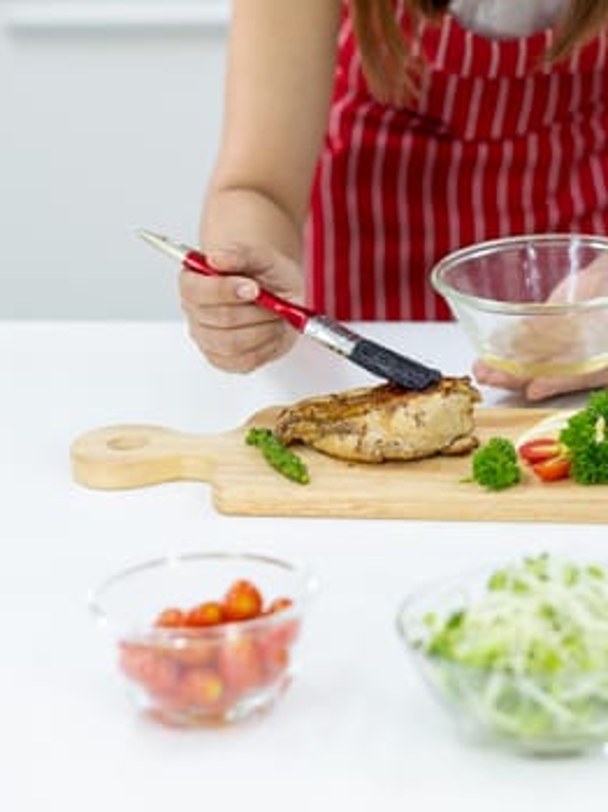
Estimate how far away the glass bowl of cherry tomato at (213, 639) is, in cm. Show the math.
Endpoints: (90, 608), (308, 608)
Real size: about 9.8 cm
Size in pixels = 308 - 90 = 218 px
Focal length: about 2760 px
Distance from the camera = focal length * real size / size in pixels = 2760 * 9.8 / 218 = 124.1 cm
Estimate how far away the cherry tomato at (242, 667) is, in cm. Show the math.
Endpoints: (242, 636), (242, 692)
Real size: about 2.5 cm
Size in pixels = 692 - 636 = 56 px
Distance from the camera = focal length * real size / size in pixels = 2760 * 2.5 / 56 = 123.2 cm
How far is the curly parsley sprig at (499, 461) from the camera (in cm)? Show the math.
Endpoints: (496, 437), (496, 491)
Real size: about 3.0 cm
Size in pixels = 491 - 437 = 54 px
Distance from the camera = focal length * real size / size in pixels = 2760 * 3.0 / 54 = 153.3 cm
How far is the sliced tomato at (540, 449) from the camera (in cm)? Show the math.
Endpoints: (520, 456), (560, 443)
Real size: about 2.4 cm
Size in pixels = sqrt((560 - 520)^2 + (456 - 443)^2) = 42 px
Distance from the camera = focal length * real size / size in pixels = 2760 * 2.4 / 42 = 157.7 cm
